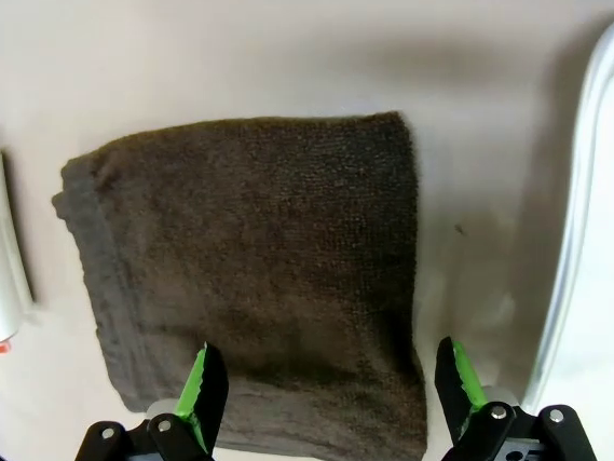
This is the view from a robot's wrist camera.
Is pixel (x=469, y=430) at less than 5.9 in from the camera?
Yep
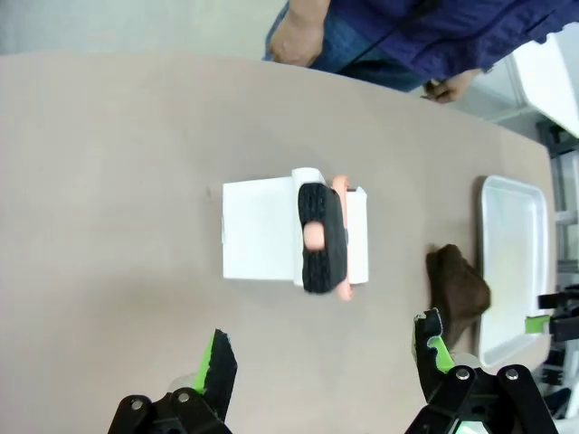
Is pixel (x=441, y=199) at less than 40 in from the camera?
Yep
